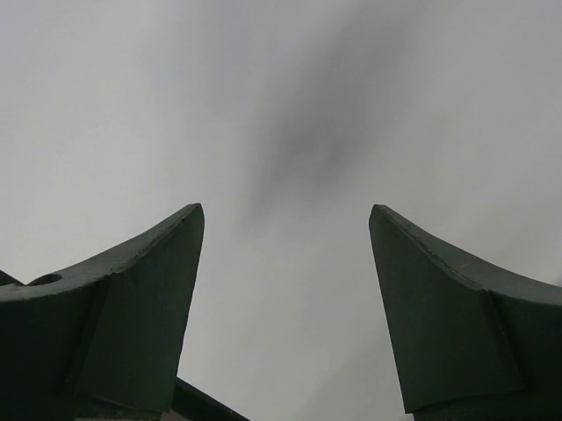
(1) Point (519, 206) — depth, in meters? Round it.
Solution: 0.25 m
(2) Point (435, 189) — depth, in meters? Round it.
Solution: 0.25 m
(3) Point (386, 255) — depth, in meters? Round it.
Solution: 0.13 m
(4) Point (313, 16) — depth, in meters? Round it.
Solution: 0.23 m
